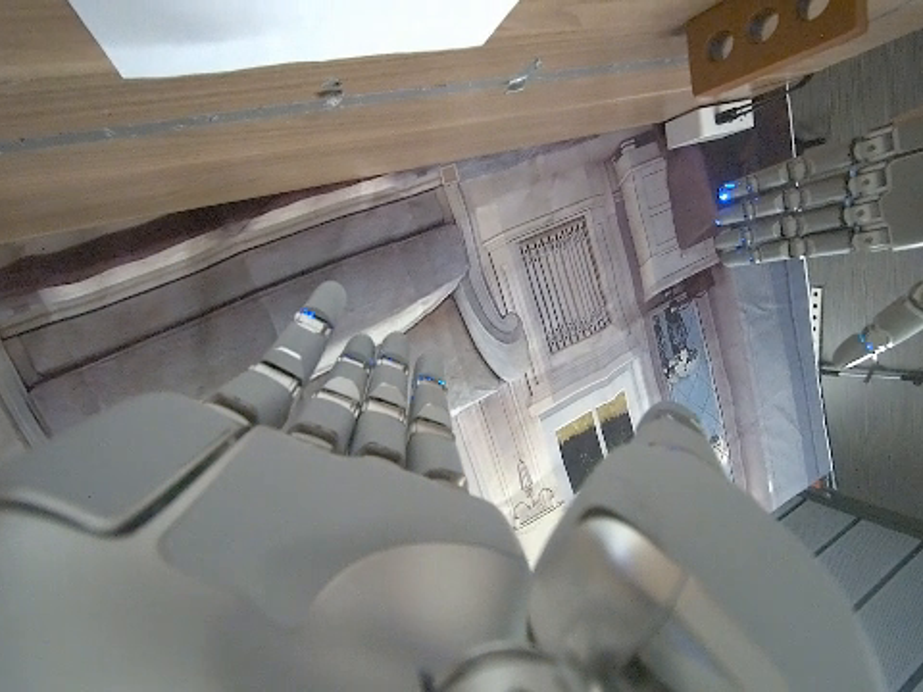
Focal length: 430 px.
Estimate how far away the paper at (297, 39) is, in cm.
23.6
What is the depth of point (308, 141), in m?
0.39
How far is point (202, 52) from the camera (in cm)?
21.7
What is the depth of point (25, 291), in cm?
46.8
